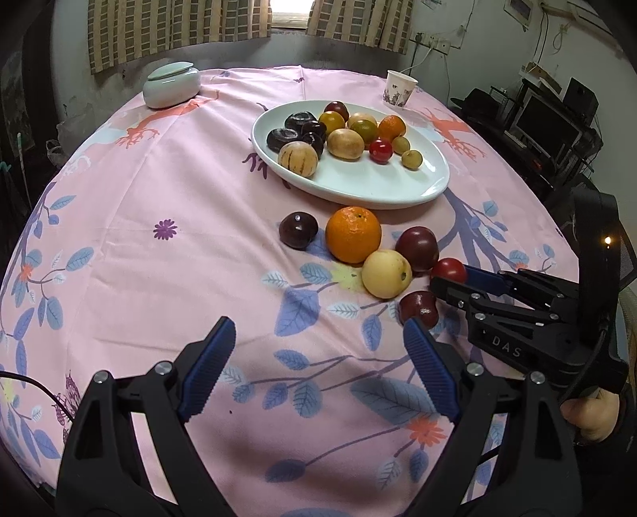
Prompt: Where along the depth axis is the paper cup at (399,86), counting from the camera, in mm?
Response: 422 millimetres

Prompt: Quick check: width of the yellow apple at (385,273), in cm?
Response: 3.6 centimetres

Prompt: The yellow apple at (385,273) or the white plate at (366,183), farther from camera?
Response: The white plate

